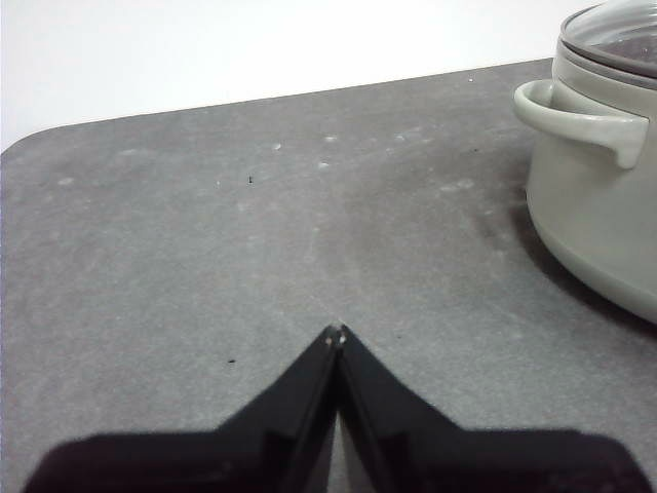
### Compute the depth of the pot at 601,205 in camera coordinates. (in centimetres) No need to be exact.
24 cm.

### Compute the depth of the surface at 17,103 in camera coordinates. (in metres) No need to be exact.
0.68 m.

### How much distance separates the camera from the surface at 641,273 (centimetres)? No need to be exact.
23 cm.

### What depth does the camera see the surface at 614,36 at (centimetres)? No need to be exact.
33 cm.

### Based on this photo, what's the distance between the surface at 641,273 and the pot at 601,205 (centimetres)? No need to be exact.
4 cm.

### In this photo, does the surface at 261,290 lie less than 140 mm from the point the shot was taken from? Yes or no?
No.

